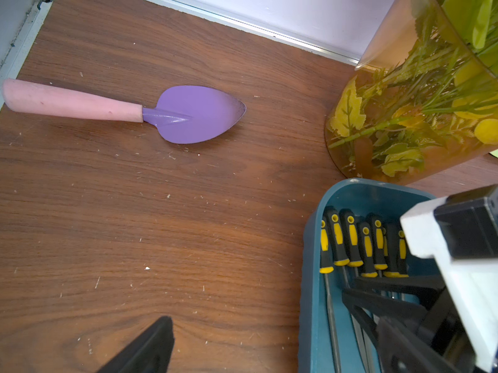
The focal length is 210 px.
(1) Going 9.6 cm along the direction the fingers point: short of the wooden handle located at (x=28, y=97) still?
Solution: Yes.
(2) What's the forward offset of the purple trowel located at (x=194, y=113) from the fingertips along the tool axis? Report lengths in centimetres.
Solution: 20.9 cm.
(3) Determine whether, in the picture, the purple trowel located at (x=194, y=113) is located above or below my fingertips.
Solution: Above.
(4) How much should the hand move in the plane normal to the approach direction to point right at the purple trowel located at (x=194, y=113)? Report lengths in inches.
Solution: 3.7 in left; 2.5 in up.
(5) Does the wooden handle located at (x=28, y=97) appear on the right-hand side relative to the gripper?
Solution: No.
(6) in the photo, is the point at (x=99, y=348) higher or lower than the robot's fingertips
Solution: Lower.
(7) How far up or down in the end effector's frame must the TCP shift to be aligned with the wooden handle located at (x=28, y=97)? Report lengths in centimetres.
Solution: 8.1 cm up.
